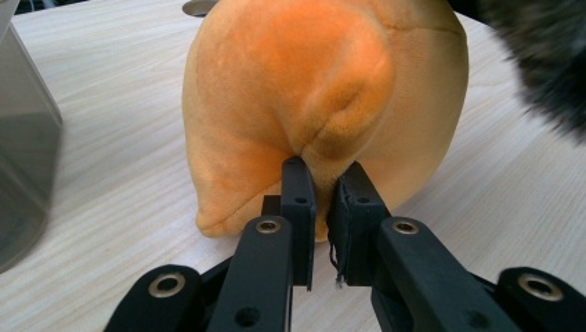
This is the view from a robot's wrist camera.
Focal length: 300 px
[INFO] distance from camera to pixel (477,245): 6.6 inches
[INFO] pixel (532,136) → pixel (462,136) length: 2.3 inches
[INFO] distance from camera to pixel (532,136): 9.2 inches
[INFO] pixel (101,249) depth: 6.0 inches
